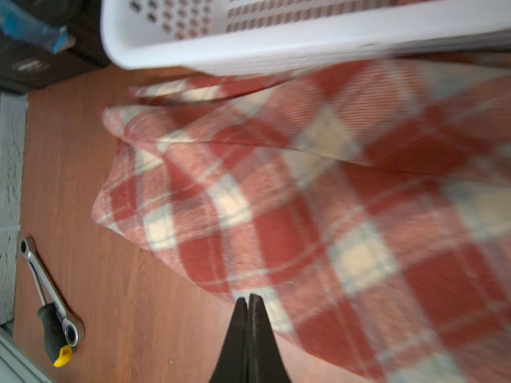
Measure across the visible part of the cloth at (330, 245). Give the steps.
Real span ≈ 20.8 cm
Endpoints: (329, 67), (331, 362)
Apparent span = √((331 - 329)² + (362 - 67)²) = 295 px
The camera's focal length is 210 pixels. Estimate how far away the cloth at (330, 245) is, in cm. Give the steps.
Depth = focal length × real span / apparent span = 210 × 20.8 / 295 = 14.8 cm
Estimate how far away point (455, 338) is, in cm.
13.2
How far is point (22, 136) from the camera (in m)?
0.435
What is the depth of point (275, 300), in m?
0.175
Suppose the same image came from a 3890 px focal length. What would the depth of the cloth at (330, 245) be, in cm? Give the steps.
Depth = focal length × real span / apparent span = 3890 × 20.8 / 295 = 274.3 cm
